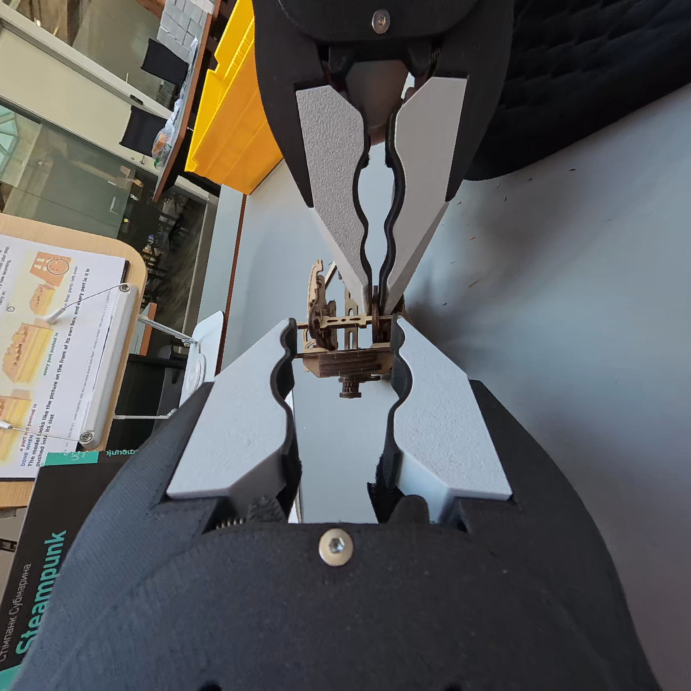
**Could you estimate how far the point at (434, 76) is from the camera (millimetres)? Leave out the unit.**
107

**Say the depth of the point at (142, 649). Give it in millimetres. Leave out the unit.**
40

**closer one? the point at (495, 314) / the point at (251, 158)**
point at (495, 314)

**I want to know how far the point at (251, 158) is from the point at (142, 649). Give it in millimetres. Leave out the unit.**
528

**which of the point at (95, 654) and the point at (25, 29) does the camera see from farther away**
point at (25, 29)

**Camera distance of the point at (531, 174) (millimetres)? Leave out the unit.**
164

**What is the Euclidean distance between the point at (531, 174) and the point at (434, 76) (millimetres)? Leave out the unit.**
92

